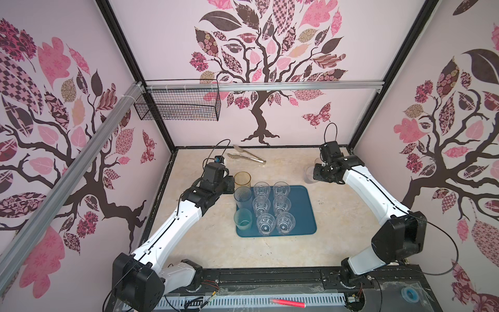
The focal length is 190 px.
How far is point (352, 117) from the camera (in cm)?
114.4
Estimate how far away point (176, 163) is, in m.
1.160
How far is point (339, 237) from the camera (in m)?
0.868
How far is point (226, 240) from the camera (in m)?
0.867
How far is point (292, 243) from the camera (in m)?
0.855
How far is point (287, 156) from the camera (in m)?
1.195
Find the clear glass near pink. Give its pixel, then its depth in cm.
(261, 189), 101.1 cm
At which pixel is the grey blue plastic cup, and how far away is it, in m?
(242, 195), 0.921 m
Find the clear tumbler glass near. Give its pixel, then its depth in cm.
(280, 204), 94.5 cm
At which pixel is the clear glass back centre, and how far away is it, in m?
(285, 222), 0.898 m
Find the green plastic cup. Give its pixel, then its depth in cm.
(243, 217), 86.8 cm
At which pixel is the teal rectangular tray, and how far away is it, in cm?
(281, 210), 94.0 cm
